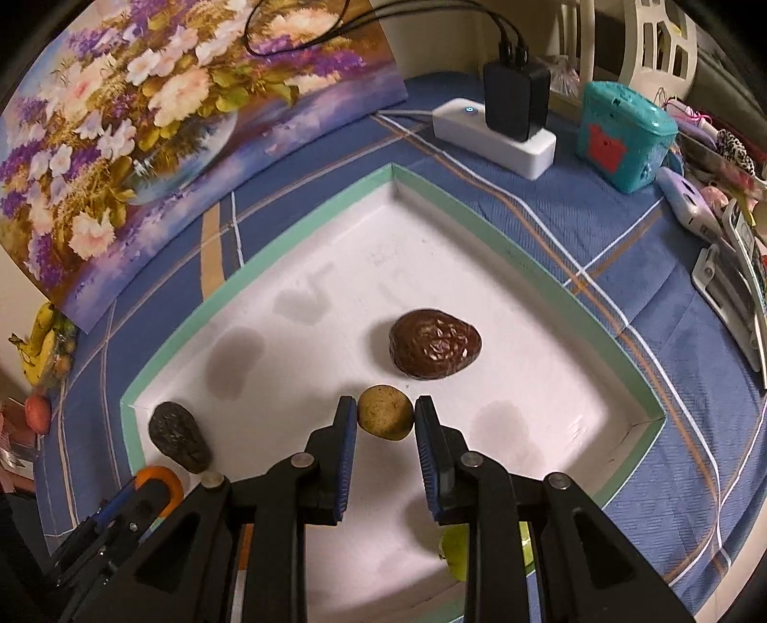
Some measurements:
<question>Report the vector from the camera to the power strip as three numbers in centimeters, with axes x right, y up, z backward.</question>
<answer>(7.0, 19.0, -21.2)</answer>
